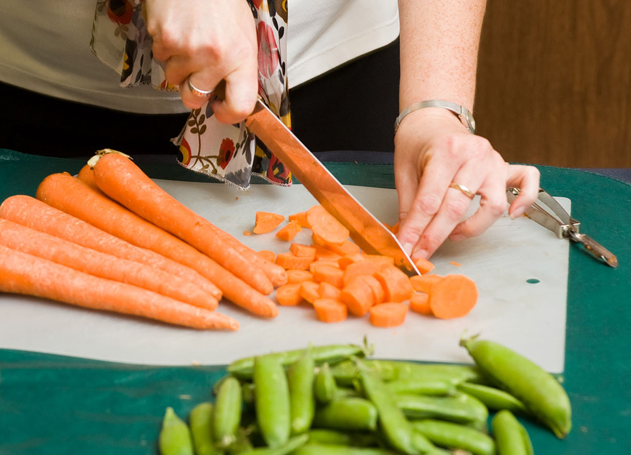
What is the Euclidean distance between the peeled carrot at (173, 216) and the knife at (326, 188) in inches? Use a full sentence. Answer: The direct distance between the peeled carrot at (173, 216) and the knife at (326, 188) works out to 4.8 inches.
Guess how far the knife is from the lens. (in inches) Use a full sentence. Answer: Seen from the camera, the knife lies at a depth of 30.9 inches.
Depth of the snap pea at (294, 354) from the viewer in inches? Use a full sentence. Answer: Looking through the camera, the snap pea at (294, 354) is about 25.1 inches away.
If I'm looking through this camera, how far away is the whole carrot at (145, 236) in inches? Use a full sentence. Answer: The distance between the lens and the whole carrot at (145, 236) is 30.9 inches.
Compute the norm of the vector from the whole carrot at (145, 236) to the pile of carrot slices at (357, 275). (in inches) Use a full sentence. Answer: The segment joining the whole carrot at (145, 236) and the pile of carrot slices at (357, 275) has a length of 6.8 inches.
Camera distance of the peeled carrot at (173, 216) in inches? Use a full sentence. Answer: The depth of the peeled carrot at (173, 216) is 31.1 inches.
